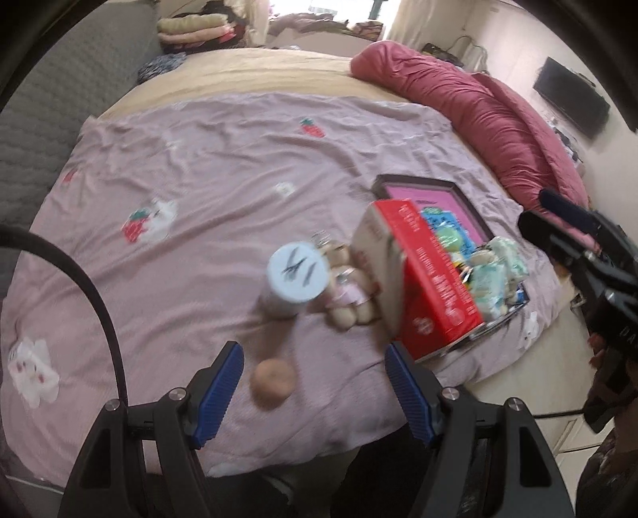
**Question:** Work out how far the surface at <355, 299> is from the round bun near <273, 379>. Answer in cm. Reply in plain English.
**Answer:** Taking depth into account, the surface at <355, 299> and the round bun near <273, 379> are 12.3 cm apart.

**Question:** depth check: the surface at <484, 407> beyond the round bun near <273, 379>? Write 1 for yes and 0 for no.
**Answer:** 0

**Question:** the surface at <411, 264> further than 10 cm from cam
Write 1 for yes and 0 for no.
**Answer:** 1

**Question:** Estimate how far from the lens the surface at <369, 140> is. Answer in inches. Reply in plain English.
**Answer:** The surface at <369, 140> appears at a camera distance of 19.9 in.

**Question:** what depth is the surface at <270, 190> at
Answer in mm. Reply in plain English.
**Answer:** The camera is separated from the surface at <270, 190> by 361 mm.

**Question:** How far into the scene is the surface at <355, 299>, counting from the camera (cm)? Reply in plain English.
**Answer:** The surface at <355, 299> appears at a camera distance of 26.6 cm.

